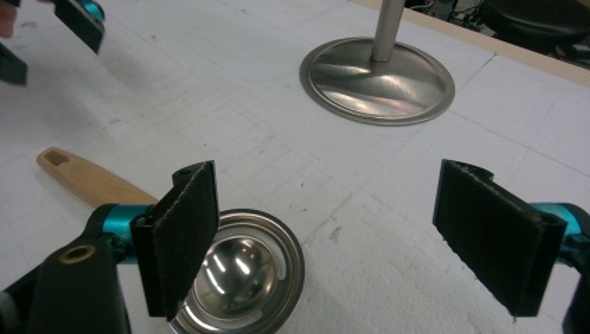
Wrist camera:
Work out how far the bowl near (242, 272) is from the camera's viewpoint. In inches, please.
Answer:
Roughly 6.0 inches
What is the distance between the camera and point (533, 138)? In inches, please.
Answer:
Roughly 9.5 inches
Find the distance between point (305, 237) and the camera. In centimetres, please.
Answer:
Roughly 18.1 centimetres
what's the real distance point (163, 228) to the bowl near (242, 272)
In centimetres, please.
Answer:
Roughly 9.5 centimetres
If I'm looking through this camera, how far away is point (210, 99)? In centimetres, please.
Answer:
Roughly 26.8 centimetres
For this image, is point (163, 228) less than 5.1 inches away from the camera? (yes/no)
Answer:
Yes
